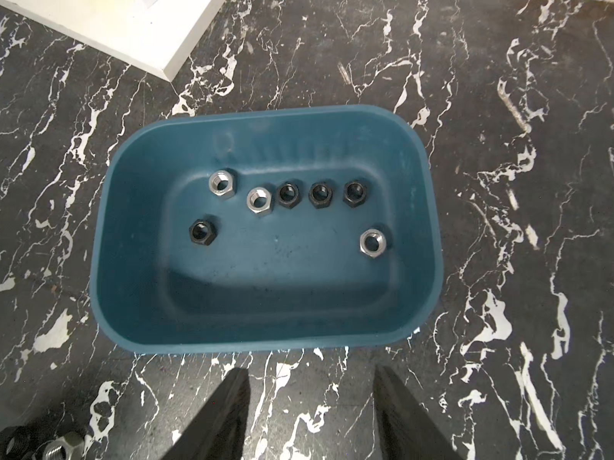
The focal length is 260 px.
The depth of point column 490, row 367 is 0.210 m.
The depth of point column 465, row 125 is 0.262 m.
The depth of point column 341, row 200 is 0.250 m.
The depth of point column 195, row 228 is 0.244 m.
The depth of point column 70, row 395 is 0.230 m.
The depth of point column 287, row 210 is 0.252 m.
